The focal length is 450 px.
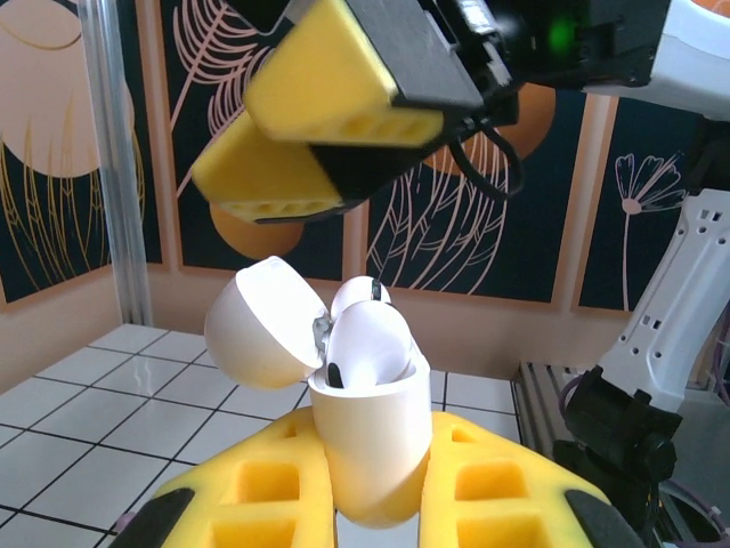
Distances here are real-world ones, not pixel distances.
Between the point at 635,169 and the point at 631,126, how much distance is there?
0.203 feet

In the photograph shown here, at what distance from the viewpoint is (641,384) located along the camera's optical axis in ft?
1.29

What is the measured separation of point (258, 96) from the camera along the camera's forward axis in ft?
0.40

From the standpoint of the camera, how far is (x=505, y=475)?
0.07 meters

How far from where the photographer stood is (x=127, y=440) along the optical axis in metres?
0.54

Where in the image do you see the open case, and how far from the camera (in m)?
(371,445), 0.071 m

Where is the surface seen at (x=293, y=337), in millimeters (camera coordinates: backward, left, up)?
(-73, 11, -10)

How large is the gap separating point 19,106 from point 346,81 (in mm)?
719

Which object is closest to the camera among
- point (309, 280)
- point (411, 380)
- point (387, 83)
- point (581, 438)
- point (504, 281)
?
point (411, 380)

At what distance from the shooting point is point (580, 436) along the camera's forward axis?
431 millimetres

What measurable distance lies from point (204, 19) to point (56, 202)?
36.8cm

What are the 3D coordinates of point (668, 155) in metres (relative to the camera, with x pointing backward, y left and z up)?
(-0.637, -0.436, 0.172)

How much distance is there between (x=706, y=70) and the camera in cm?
30.5

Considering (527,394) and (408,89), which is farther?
(527,394)

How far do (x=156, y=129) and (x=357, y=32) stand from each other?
0.77 m

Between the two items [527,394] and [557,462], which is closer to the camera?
[557,462]

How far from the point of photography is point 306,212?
0.20m

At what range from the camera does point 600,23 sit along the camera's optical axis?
21.7 centimetres
